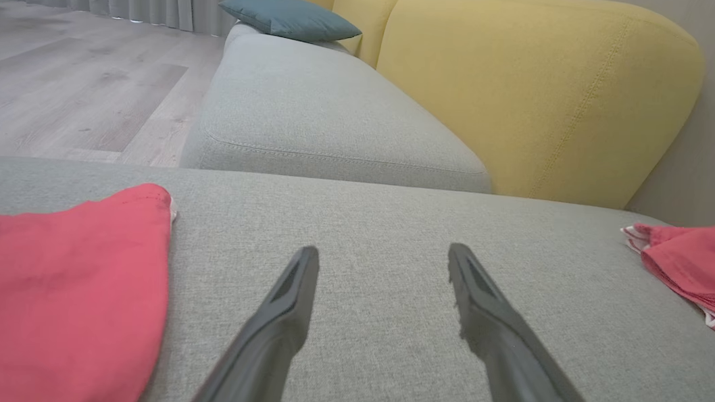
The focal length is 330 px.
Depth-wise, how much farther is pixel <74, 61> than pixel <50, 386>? ~1.585 m
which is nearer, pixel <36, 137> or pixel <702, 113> pixel <702, 113>
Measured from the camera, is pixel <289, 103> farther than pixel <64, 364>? yes
